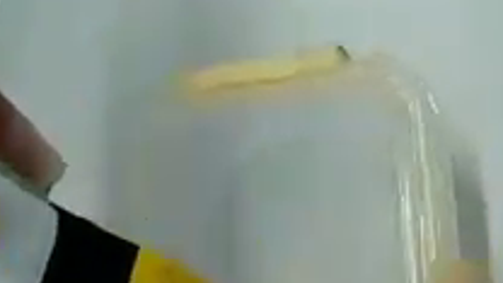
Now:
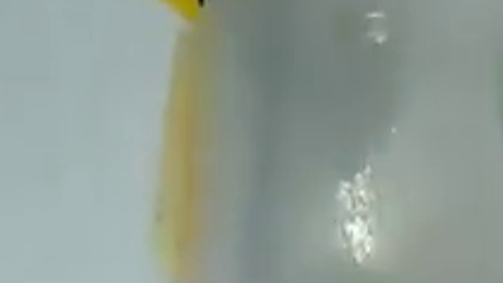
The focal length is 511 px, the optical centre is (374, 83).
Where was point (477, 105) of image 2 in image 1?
[418, 247]
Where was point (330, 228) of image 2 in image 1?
out of view
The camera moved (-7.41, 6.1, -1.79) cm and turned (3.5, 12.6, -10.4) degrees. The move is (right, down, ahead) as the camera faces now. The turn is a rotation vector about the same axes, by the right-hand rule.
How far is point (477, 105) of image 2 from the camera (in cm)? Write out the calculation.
In image 1: (418, 247)
Lens distortion: too large to triangulate
Estimated depth ≈ 19.2 cm
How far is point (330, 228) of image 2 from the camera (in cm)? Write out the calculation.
In image 1: out of view, so can't triangulate
Estimated depth ≈ 17.5 cm
